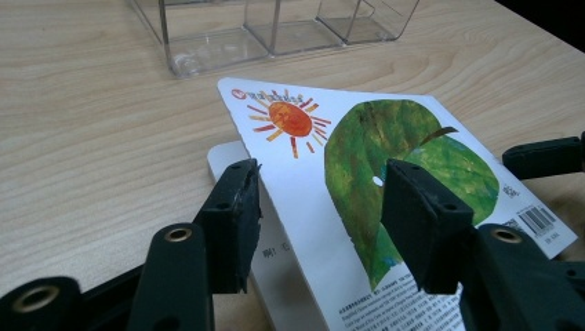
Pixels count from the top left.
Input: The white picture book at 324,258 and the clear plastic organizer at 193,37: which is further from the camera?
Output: the clear plastic organizer
